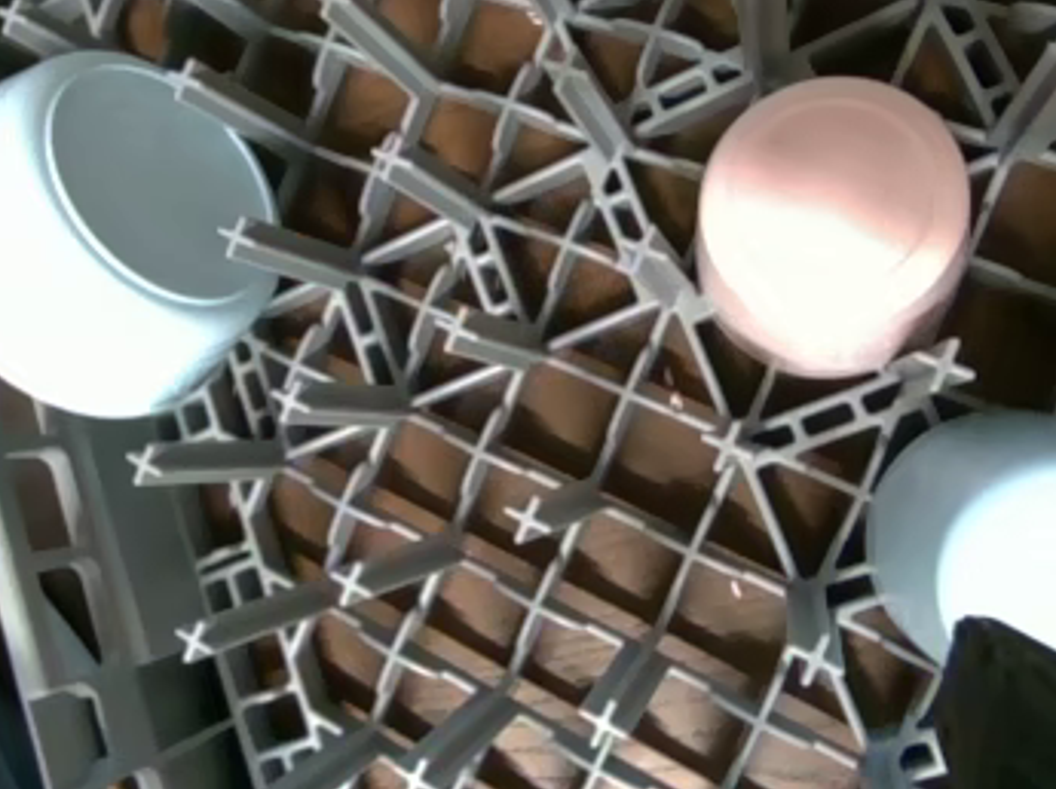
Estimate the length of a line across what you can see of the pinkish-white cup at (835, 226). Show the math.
Real size ≈ 5.6 cm
Edge pixels: (699, 226), (965, 226)
Apparent size = 965 − 699 = 266 px
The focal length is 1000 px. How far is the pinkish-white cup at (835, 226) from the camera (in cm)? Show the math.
Depth = focal length × real size / apparent size = 1000 × 5.6 / 266 = 21.1 cm
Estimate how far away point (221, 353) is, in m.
0.32
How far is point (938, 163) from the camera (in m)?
0.21
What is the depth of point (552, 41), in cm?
34.3
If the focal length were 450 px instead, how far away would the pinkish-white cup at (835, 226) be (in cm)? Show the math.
Depth = focal length × real size / apparent size = 450 × 5.6 / 266 = 9.5 cm
